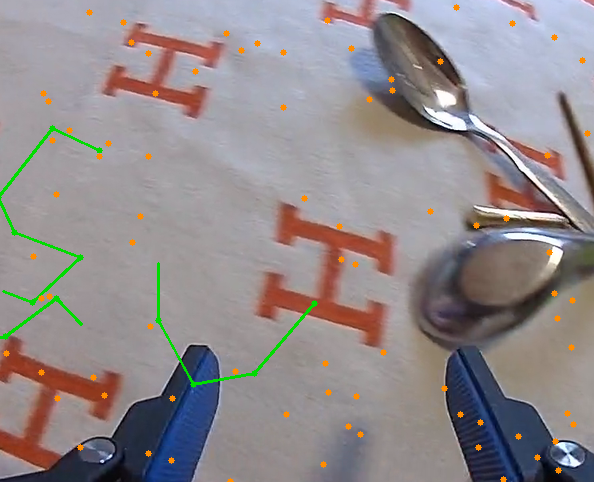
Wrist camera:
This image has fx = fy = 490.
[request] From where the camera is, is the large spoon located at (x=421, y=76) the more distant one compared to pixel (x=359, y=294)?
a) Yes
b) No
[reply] a
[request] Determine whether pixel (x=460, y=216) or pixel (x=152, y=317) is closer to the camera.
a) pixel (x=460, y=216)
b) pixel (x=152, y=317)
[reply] b
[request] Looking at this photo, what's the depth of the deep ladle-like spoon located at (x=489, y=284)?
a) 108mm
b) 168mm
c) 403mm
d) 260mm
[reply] b
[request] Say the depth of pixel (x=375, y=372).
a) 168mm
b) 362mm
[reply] a
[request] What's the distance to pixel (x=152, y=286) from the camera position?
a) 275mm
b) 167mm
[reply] b
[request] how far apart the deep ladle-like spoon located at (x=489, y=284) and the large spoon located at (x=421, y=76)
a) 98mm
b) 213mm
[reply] a
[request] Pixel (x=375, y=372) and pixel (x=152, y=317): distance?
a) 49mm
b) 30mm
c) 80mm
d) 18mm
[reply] c
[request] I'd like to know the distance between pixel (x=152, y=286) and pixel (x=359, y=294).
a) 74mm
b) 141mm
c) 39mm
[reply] a
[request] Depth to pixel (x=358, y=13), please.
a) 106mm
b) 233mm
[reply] b
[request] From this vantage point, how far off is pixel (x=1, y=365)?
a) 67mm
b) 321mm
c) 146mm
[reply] c
